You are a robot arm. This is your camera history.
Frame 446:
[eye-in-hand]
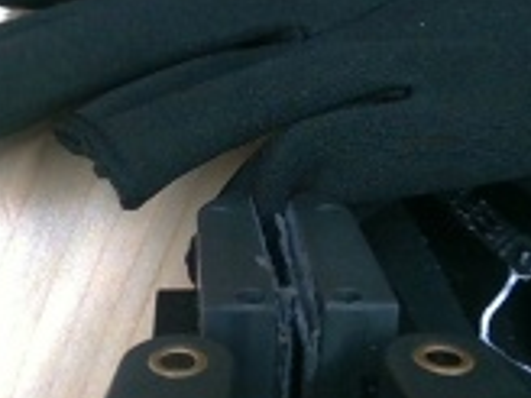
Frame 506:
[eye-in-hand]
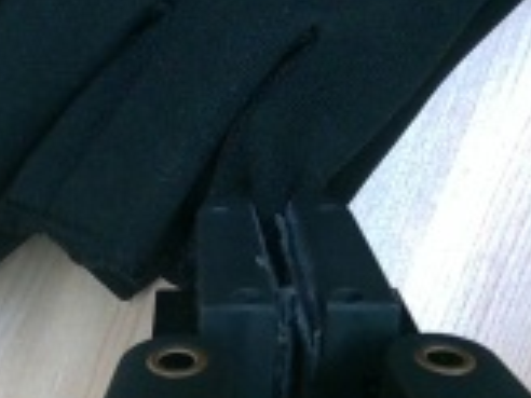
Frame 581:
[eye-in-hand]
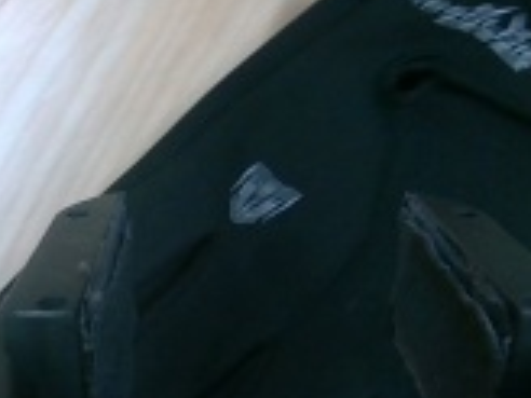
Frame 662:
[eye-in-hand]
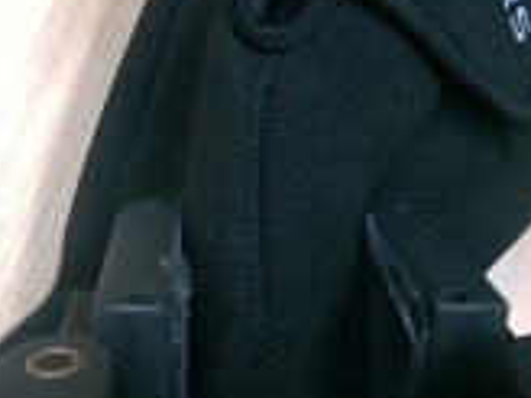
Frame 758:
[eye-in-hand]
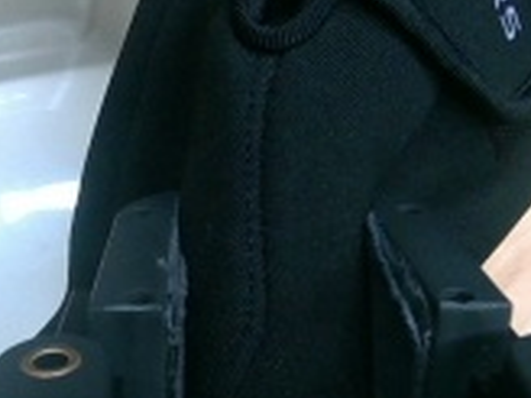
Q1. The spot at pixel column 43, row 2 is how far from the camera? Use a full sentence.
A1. The depth at the spot at pixel column 43, row 2 is 0.272 m.

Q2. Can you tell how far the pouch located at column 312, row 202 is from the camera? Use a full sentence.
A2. From the look of it, the pouch located at column 312, row 202 is 0.090 m from the camera.

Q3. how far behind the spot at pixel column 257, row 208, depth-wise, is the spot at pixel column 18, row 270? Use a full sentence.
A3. The extra depth of the spot at pixel column 18, row 270 over the spot at pixel column 257, row 208 is 0.148 m.

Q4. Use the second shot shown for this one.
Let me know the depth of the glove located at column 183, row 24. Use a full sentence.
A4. Relative to the camera, the glove located at column 183, row 24 sits at a depth of 0.134 m.

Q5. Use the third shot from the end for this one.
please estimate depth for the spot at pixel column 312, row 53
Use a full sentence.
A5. The camera sees the spot at pixel column 312, row 53 at a depth of 0.184 m.

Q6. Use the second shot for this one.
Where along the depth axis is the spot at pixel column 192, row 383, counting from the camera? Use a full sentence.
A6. The image puts the spot at pixel column 192, row 383 at a depth of 0.073 m.

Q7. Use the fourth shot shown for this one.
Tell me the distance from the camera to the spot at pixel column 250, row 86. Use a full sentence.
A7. The z-distance from the camera to the spot at pixel column 250, row 86 is 0.087 m.

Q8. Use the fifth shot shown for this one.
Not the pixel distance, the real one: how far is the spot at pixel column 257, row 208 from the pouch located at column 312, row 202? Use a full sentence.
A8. The distance from the spot at pixel column 257, row 208 to the pouch located at column 312, row 202 is 0.007 m.

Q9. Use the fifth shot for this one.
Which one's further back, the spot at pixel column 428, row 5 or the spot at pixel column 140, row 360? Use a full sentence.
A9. Comparing the spot at pixel column 140, row 360 and the spot at pixel column 428, row 5, the more distant object is the spot at pixel column 428, row 5.

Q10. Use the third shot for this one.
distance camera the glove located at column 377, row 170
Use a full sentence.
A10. The range from the camera to the glove located at column 377, row 170 is 0.175 m.

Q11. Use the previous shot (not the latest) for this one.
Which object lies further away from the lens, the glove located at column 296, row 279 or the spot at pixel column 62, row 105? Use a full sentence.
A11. Between the glove located at column 296, row 279 and the spot at pixel column 62, row 105, the more distant from the lens is the spot at pixel column 62, row 105.

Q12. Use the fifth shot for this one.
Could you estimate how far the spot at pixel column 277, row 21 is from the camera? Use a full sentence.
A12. The distance from the camera to the spot at pixel column 277, row 21 is 0.090 m.

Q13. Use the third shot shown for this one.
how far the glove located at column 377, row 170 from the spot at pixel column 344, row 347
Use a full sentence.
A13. From the glove located at column 377, row 170 to the spot at pixel column 344, row 347 it is 0.044 m.

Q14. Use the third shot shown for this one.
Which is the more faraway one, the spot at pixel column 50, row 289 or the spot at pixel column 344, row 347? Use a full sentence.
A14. Comparing the spot at pixel column 50, row 289 with the spot at pixel column 344, row 347, the object at greater depth is the spot at pixel column 344, row 347.

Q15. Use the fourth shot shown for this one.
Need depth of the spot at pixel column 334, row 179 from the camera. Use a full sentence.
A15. The distance between the camera and the spot at pixel column 334, row 179 comes out to 0.091 m.

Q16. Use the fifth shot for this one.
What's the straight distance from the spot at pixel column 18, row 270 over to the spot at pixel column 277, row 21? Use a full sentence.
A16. The Euclidean distance from the spot at pixel column 18, row 270 to the spot at pixel column 277, row 21 measures 0.175 m.

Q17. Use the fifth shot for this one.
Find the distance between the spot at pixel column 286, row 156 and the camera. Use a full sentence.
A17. From where the picture was taken, the spot at pixel column 286, row 156 is about 0.088 m away.

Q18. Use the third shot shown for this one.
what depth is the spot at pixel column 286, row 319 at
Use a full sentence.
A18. The spot at pixel column 286, row 319 sits 0.170 m from the camera.

